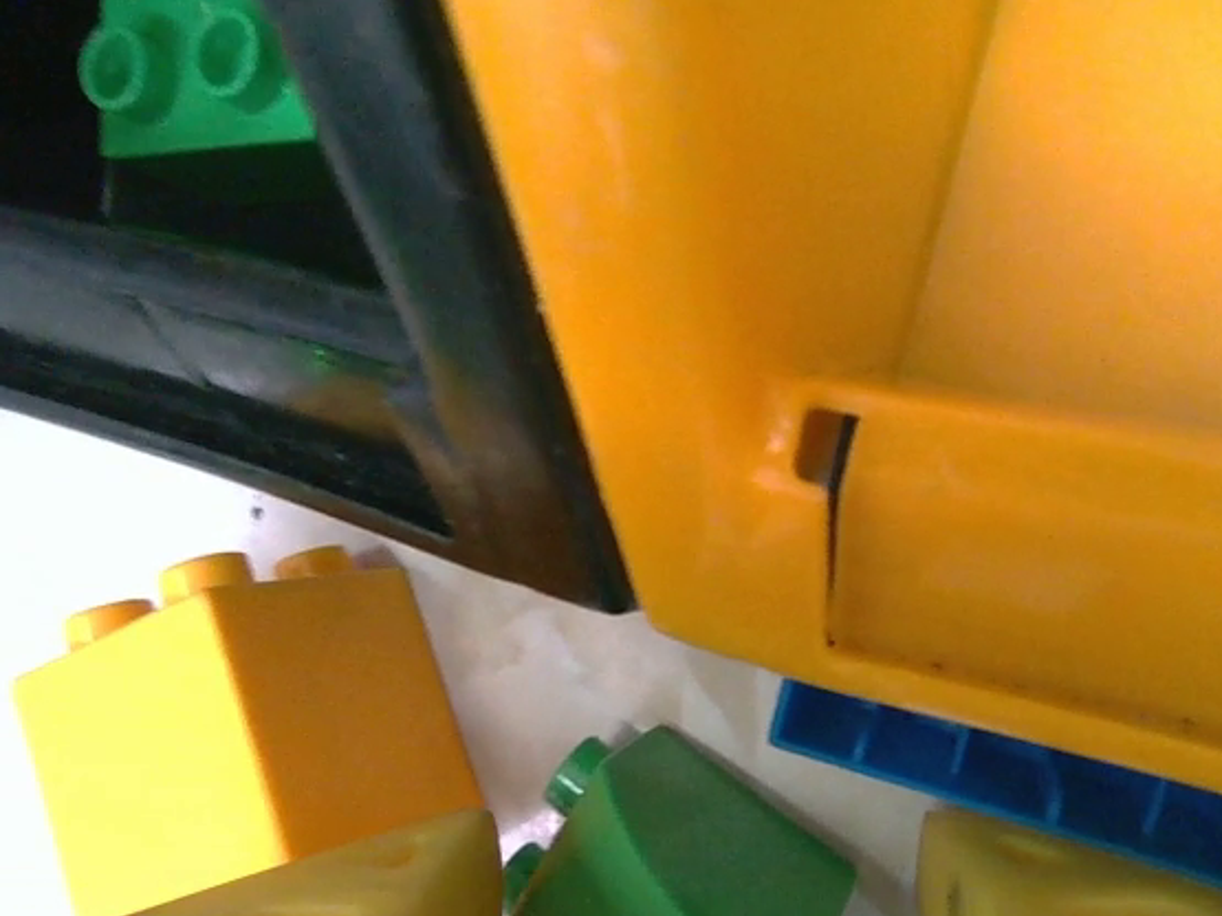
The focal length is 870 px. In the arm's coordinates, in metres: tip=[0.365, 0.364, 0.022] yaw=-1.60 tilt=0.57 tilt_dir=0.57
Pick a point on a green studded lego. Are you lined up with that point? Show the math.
Green studded lego: at (677, 912)
Where the gripper would land: (710, 854)
Error right in the image ≈ 0.003 m
Error up in the image ≈ 0.002 m
Image right, in the arm's axes = (cos(yaw), sin(yaw)) = (cos(-1.60), sin(-1.60)) = (-0.029, -1.000)
Image up, in the arm's axes = (-sin(yaw), cos(yaw)) = (1.000, -0.029)
Move = error right × image right + error up × image up = 0.003 × (-0.029, -1.000) + 0.002 × (1.000, -0.029) = (0.002, -0.003) m
Target = tip + move = (0.365, 0.364) + (0.002, -0.003) = (0.367, 0.361) m
Length of the move = √(0.002² + (-0.003)²) = 0.004 m
Lined up (within 0.02 m)? 0.004 < 0.02, so yes
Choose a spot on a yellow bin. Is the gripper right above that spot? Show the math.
Yellow bin: at (928, 452)
Where the gripper would land: (710, 854)
Error right in the image ≈ 0.027 m
Error up in the image ≈ 0.039 m
Image right, in the arm's axes = (cos(yaw), sin(yaw)) = (cos(-1.60), sin(-1.60)) = (-0.029, -1.000)
Image up, in the arm's axes = (-sin(yaw), cos(yaw)) = (1.000, -0.029)
Move = error right × image right + error up × image up = 0.027 × (-0.029, -1.000) + 0.039 × (1.000, -0.029) = (0.038, -0.028) m
Target = tip + move = (0.365, 0.364) + (0.038, -0.028) = (0.403, 0.336) m
Length of the move = √(0.038² + (-0.028)²) = 0.047 m
Lined up (within 0.02 m)? 0.047 ≥ 0.02, so no
